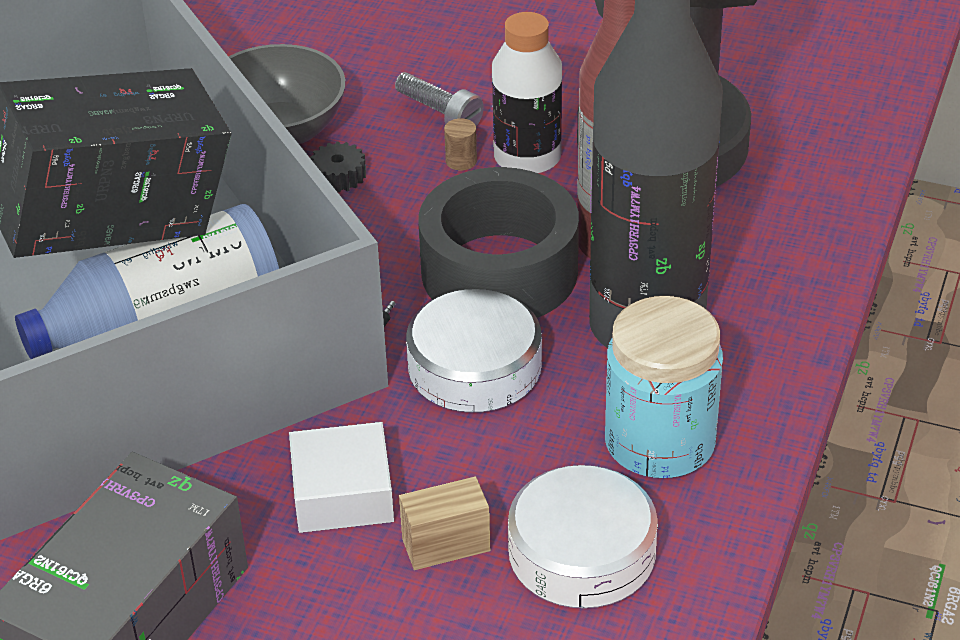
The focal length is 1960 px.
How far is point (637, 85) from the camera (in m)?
1.129
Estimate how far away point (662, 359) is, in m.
1.122
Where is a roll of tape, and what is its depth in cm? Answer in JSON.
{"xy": [501, 214], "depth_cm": 134.1}
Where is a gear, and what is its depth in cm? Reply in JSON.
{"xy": [341, 165], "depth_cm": 139.1}
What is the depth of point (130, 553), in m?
1.067
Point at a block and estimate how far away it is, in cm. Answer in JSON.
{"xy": [445, 523], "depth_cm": 111.6}
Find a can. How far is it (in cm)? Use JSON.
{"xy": [474, 350], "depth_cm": 121.9}
